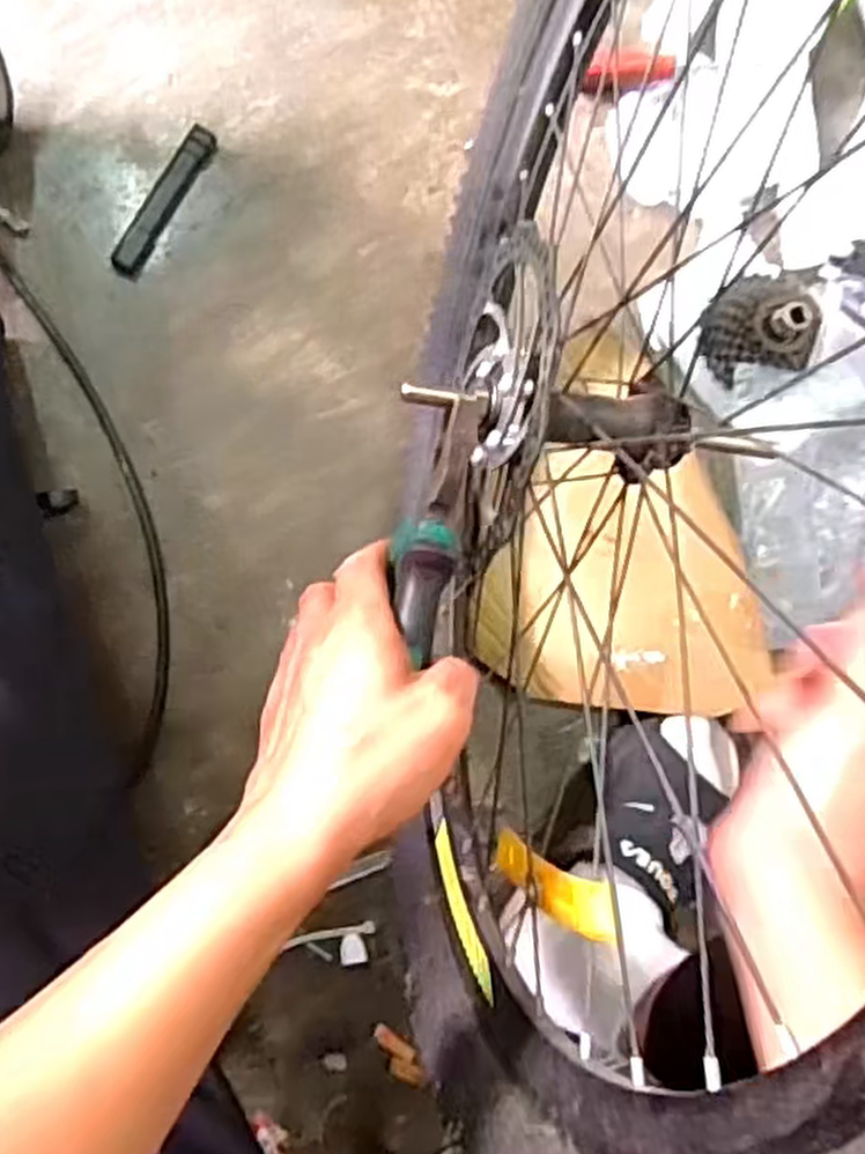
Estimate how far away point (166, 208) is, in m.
0.756
